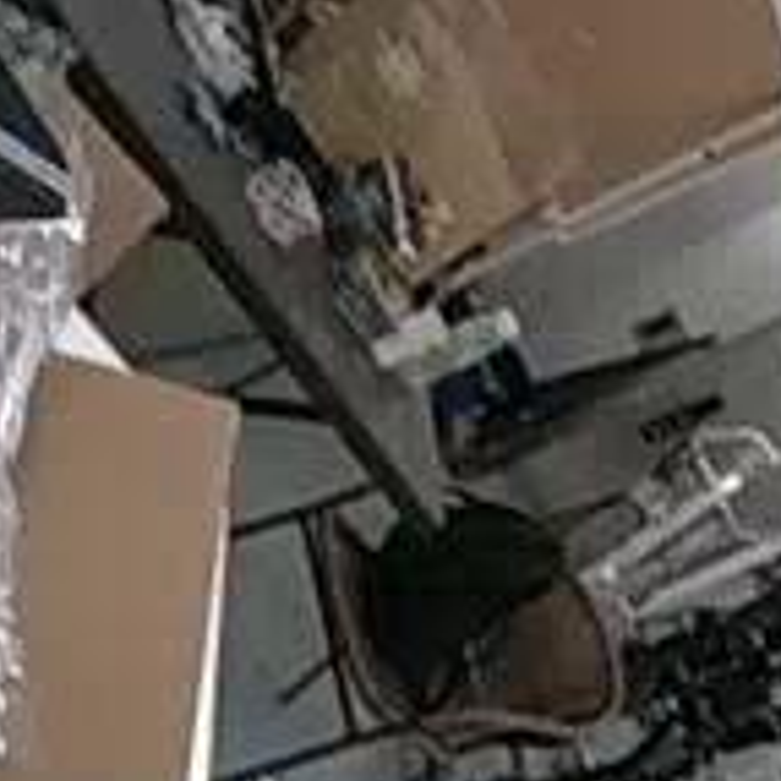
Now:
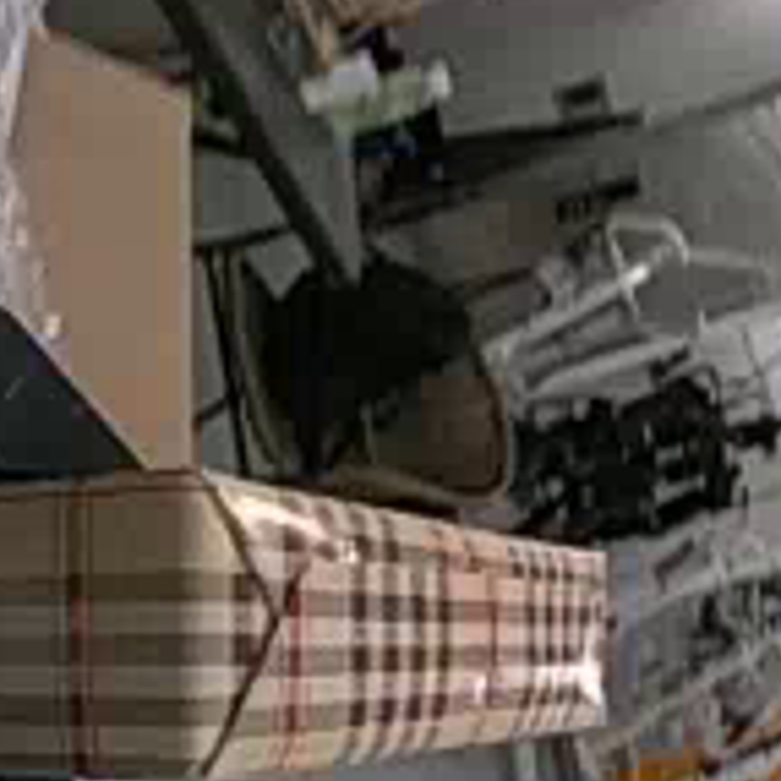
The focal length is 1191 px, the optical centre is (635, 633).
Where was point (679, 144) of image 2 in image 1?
[756, 356]
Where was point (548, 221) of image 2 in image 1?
[636, 444]
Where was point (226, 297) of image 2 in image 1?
[324, 559]
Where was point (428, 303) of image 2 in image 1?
[518, 537]
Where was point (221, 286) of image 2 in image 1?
[318, 549]
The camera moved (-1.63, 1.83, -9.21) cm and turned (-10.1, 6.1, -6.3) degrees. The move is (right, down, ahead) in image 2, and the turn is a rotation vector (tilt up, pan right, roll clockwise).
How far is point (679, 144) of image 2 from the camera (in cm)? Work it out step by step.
Same point in image 1: (756, 356)
Lens distortion: small
With the camera's turn undone = (756, 356) rotated by (10.1, -6.1, 6.3) degrees = (675, 135)
Parallax in y = 135 - 144 = -9 px, too small to triangulate
Estimated depth ~ 483.1 cm
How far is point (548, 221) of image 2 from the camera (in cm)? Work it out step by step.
Same point in image 1: (636, 444)
Lens distortion: small
With the camera's turn undone = (636, 444) rotated by (10.1, -6.1, 6.3) degrees = (540, 213)
Parallax in x = 540 - 548 = -8 px, too small to triangulate
Estimated depth ~ 491.5 cm
